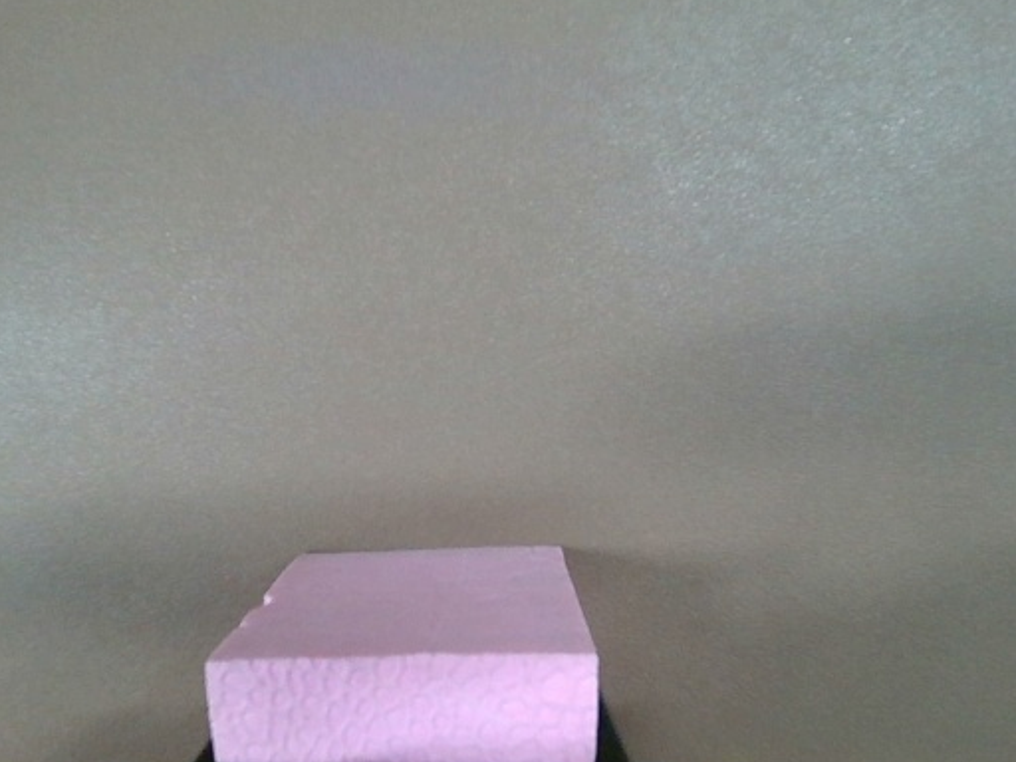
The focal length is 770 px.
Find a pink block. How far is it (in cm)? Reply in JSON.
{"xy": [403, 697], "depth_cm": 11.1}
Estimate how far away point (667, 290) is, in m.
0.167
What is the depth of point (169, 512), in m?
0.179
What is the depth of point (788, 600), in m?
0.173
